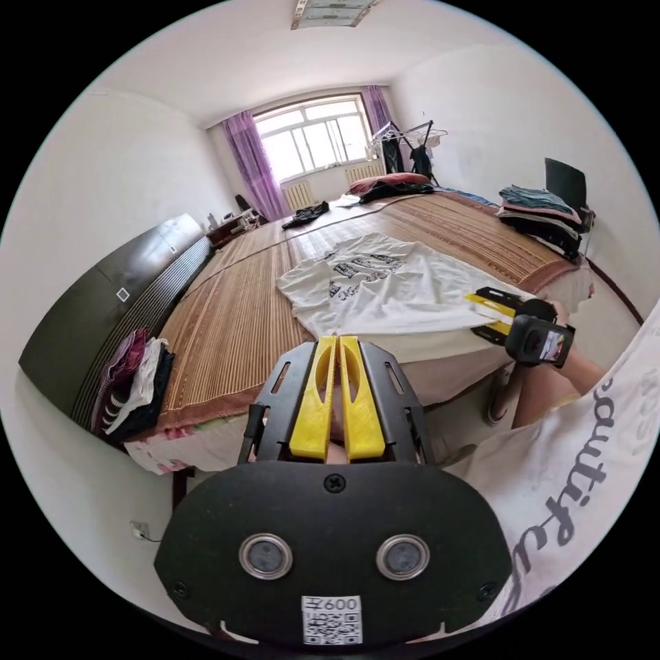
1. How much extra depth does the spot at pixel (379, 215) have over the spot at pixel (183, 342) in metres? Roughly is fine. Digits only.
0.5
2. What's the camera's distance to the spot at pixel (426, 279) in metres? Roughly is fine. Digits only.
0.8
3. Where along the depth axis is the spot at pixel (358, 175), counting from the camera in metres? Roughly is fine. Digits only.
5.7
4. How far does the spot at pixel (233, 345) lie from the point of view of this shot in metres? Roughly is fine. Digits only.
0.9
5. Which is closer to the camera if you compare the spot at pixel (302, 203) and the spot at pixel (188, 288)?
spot at pixel (188, 288)
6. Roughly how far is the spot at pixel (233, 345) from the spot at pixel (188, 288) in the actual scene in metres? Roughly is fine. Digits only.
2.1
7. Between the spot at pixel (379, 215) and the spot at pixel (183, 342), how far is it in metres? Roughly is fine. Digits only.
2.0
